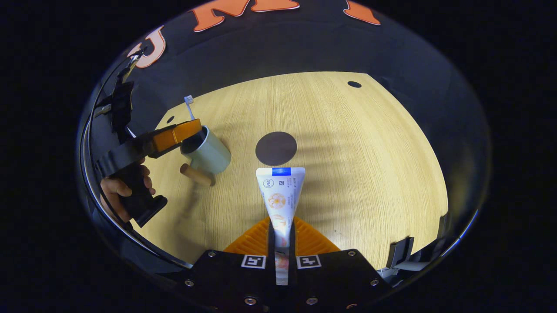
the white printed toothpaste tube at <280, 195> → point <186, 238> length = 275 millimeters.
point <274, 138> → point <269, 255> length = 262 millimeters.
point <180, 165> → point <304, 264> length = 393 millimeters.
point <296, 191> → point <277, 247> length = 66 millimeters.
